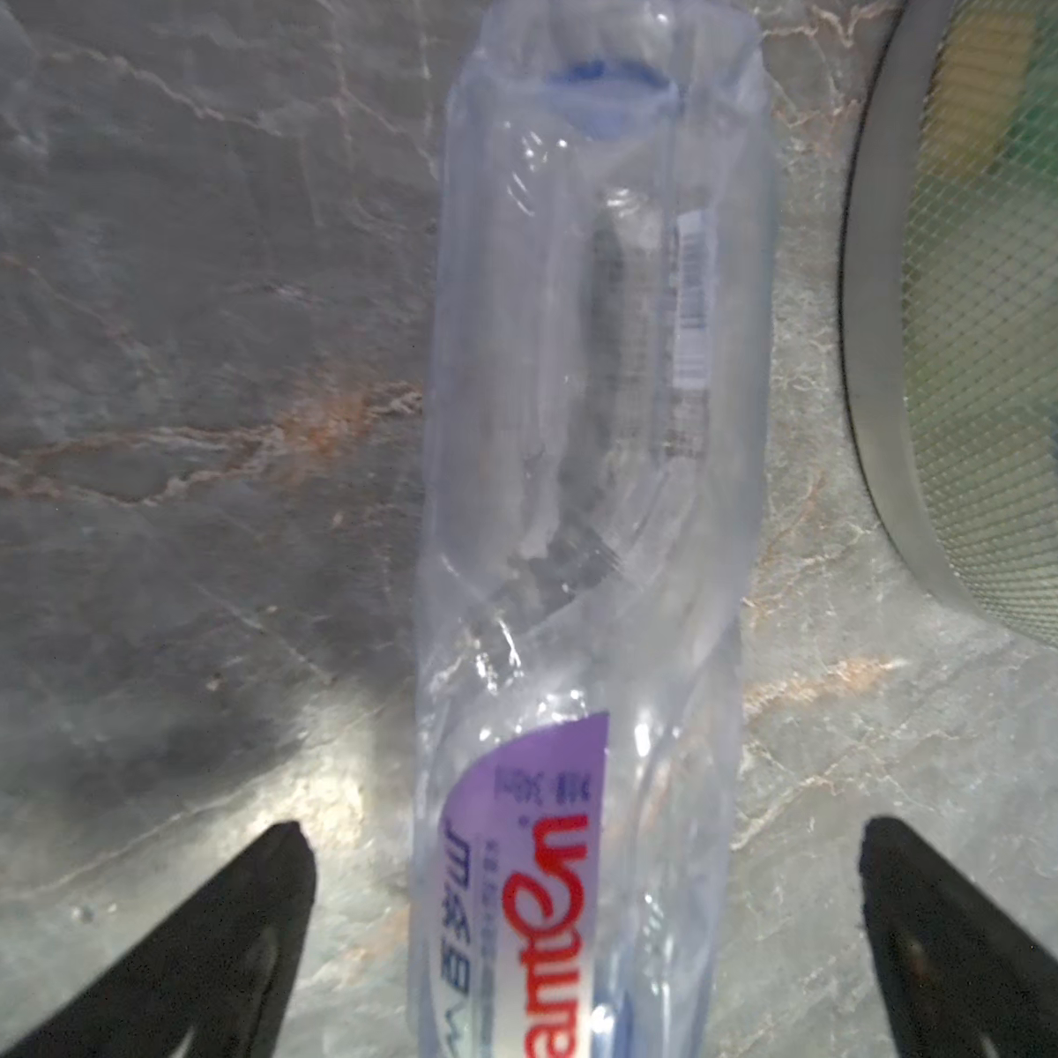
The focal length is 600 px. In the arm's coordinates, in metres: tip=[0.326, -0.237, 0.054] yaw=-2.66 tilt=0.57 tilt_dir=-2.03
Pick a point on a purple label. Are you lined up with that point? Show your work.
Purple label: at (519, 821)
Spot straight below the gripper: (568, 866)
Offset right in the image ≈ -0.011 m
Offset up in the image ≈ 0.015 m
Image right, in the arm's axes = (cos(yaw), sin(yaw)) = (cos(-2.66), sin(-2.66)) = (-0.886, -0.463)
Image up, in the arm's axes = (-sin(yaw), cos(yaw)) = (0.463, -0.886)
Move = offset right · image right + offset up · image up = -0.011 · (-0.886, -0.463) + 0.015 · (0.463, -0.886) = (0.017, -0.008) m
New position = tip + move = (0.326, -0.237) + (0.017, -0.008) = (0.343, -0.245) m
Length of the move = √(0.017² + (-0.008)²) = 0.019 m
Lined up (within 0.02 m)? 0.019 < 0.02, so yes
